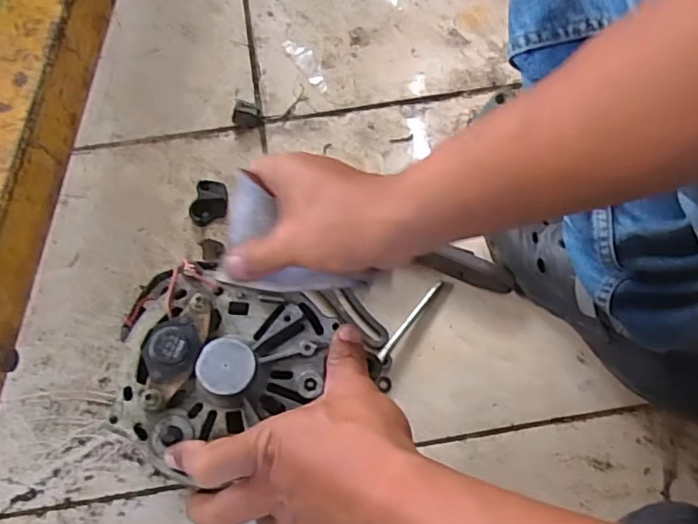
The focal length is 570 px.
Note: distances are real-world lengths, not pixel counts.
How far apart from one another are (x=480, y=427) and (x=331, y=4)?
573 mm

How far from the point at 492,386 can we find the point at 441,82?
387mm

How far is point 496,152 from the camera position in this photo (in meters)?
0.27

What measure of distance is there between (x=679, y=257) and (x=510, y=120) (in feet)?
0.79

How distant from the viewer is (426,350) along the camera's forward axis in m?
0.59

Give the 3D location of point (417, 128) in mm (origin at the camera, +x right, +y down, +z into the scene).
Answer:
(84, -163, 696)

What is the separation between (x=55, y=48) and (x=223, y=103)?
0.700 feet

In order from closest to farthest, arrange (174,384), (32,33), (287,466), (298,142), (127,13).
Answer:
1. (287,466)
2. (174,384)
3. (32,33)
4. (298,142)
5. (127,13)

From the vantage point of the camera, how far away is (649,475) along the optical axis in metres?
0.54

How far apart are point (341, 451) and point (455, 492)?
0.215ft

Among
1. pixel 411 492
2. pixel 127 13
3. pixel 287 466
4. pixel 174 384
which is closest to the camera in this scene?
pixel 411 492

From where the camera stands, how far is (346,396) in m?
0.30

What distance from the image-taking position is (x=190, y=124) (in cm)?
70.6

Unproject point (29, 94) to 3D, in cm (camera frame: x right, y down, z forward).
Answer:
(-28.3, -14.8, 51.0)

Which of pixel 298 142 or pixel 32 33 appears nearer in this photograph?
pixel 32 33

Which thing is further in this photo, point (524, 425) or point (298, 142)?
point (298, 142)

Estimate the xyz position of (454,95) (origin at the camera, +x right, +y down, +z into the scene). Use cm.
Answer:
(13.3, -20.9, 71.9)

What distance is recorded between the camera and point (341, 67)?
0.73m

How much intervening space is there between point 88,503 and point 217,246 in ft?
0.95

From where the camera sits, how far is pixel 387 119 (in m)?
0.70

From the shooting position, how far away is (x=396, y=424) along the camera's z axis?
0.28m

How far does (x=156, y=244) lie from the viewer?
64.4 centimetres

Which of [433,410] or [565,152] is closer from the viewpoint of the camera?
[565,152]
